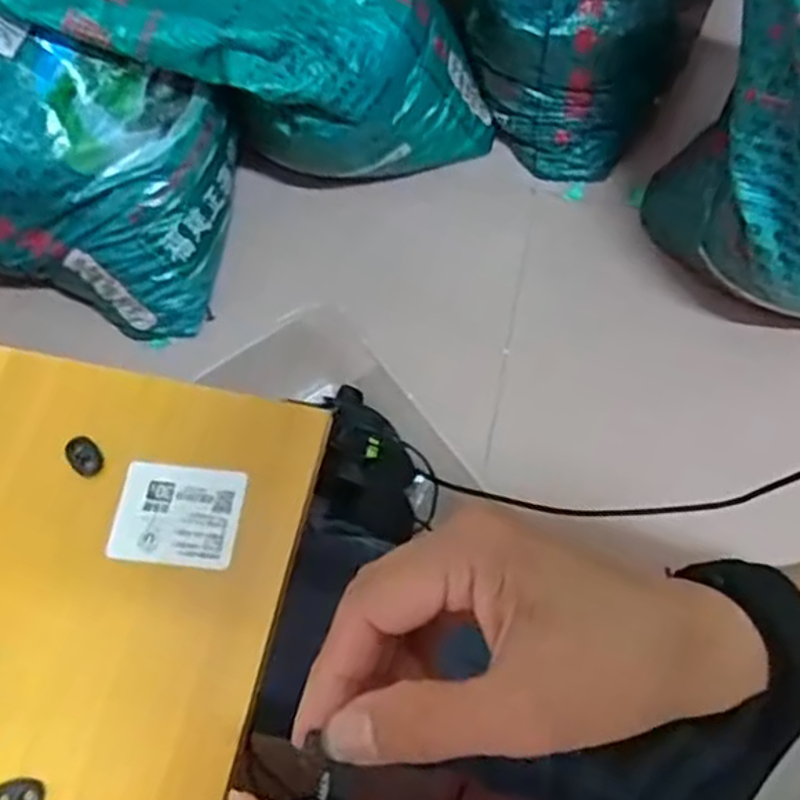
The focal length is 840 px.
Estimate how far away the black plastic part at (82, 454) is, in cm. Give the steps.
Opposite edges: (84, 435), (84, 477)
Actual size ≈ 2.1 cm
Size in the image = 477 − 435 = 42 px
Depth = focal length × actual size ÷ size in the image = 840 × 2.1 ÷ 42 = 42.0 cm
